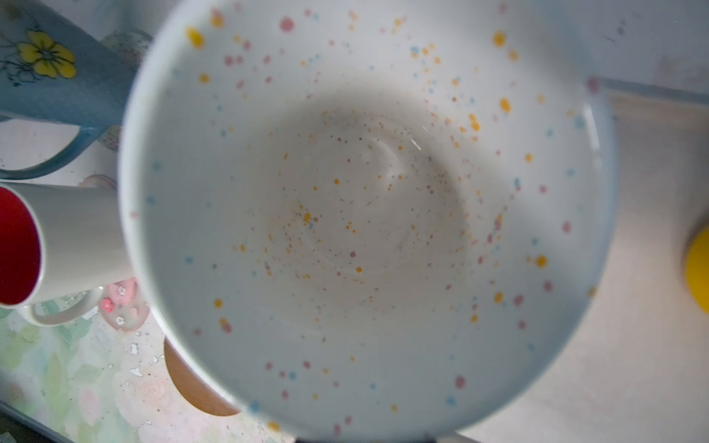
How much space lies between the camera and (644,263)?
0.172 m

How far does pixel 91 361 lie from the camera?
28.5 centimetres

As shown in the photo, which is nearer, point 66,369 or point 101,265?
point 101,265

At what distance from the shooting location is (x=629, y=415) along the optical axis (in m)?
0.183

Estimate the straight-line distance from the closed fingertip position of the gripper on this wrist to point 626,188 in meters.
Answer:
0.213

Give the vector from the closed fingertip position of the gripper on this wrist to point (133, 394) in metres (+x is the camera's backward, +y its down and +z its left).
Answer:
(-0.183, 0.120, 0.253)

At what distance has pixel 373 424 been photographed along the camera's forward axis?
0.064 metres

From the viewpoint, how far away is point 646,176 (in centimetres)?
16.8

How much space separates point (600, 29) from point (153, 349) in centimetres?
46.5

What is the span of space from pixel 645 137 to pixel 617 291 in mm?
99

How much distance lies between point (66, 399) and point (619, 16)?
63.0cm

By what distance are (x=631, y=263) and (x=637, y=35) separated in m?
0.142

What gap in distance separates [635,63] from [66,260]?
0.412 m

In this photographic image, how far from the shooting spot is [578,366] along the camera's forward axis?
7.34 inches

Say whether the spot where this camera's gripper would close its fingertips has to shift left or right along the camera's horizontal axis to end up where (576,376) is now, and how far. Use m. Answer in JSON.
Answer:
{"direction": "right", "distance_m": 0.164}

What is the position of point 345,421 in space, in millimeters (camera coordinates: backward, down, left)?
(-64, 46, 4)

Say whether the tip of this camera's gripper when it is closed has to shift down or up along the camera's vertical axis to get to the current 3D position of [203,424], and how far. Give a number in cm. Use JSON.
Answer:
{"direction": "down", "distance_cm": 14.1}

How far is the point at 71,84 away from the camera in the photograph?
183mm

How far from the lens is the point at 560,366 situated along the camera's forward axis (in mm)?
189

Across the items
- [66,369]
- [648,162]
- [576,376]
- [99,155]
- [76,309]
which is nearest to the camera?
[648,162]

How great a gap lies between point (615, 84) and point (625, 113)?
2.0 centimetres

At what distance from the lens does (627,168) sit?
0.169m

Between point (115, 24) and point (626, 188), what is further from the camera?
point (115, 24)

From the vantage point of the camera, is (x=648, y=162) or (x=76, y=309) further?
(x=76, y=309)

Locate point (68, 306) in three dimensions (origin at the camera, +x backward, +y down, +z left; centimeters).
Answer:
(-26.1, 7.3, 30.7)

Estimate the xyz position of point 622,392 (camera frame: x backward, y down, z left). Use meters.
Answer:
(-0.183, 0.111, -0.193)

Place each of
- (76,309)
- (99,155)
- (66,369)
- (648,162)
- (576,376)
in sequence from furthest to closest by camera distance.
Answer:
(66,369) → (99,155) → (76,309) → (576,376) → (648,162)
